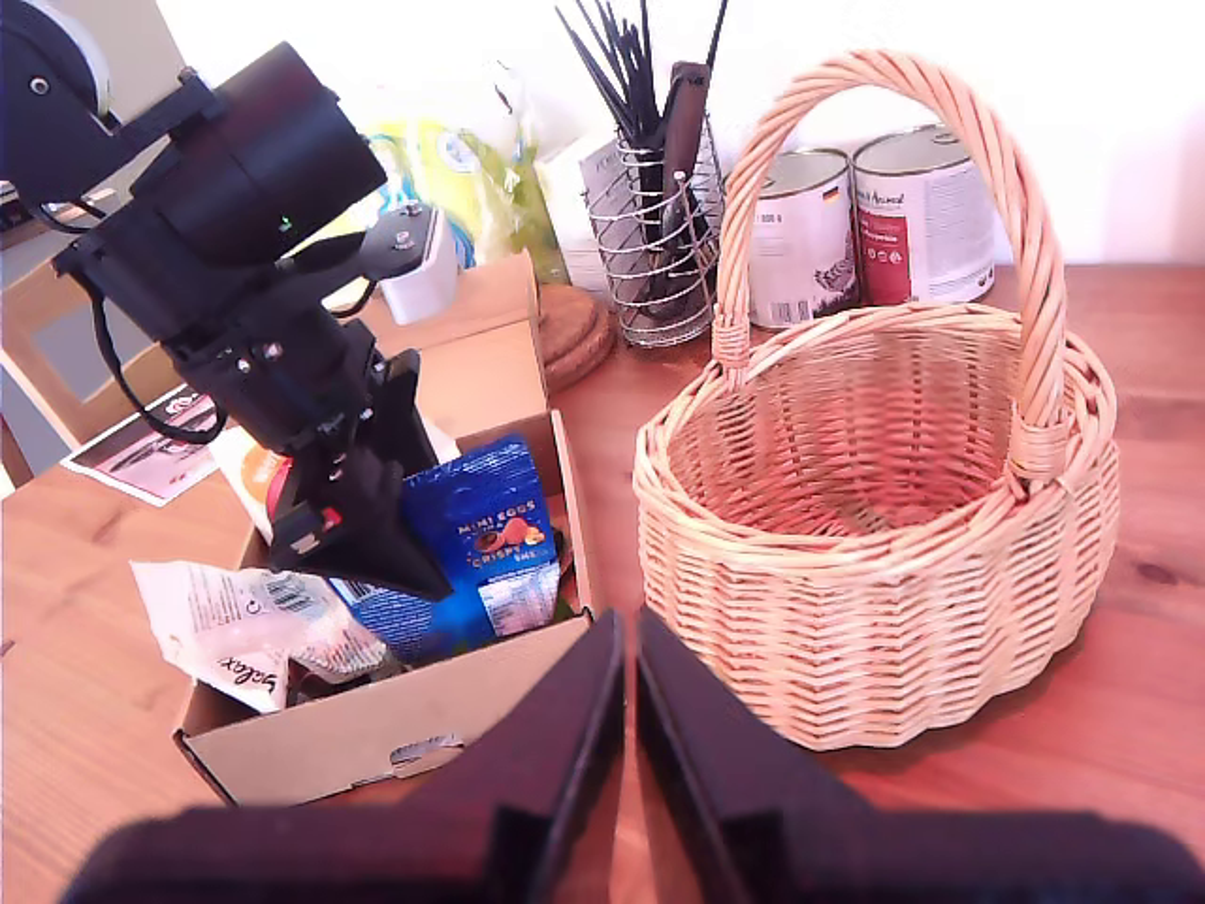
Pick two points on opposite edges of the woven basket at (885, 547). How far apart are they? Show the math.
Physical size ~ 18.5 cm
Edges: (712, 350), (1119, 493)
Size in the image = sqrt((1119 - 712)**2 + (493 - 350)**2) = 431 px
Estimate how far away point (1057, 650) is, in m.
0.39
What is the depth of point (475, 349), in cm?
68.7
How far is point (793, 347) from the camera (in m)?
0.44
